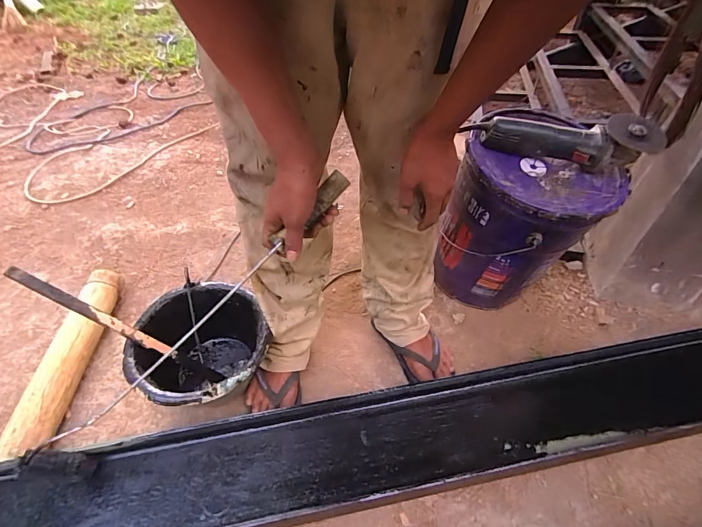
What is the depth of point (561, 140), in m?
0.663
